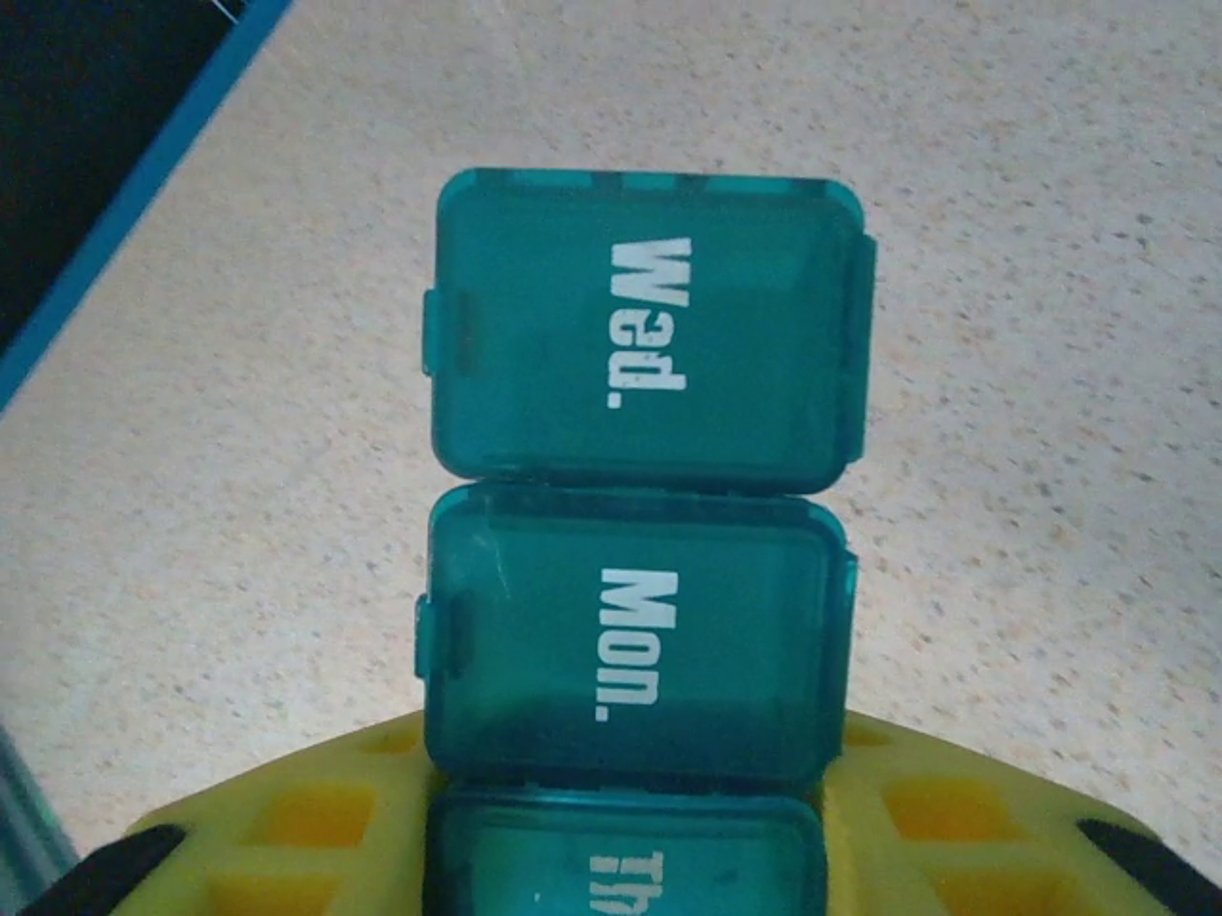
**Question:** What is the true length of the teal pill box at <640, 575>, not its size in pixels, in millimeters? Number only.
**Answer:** 40

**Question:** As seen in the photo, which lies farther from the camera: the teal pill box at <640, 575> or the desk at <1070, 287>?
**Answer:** desk

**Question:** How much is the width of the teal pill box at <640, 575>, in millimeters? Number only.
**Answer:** 28

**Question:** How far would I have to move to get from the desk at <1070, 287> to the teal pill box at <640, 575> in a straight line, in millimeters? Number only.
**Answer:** 260

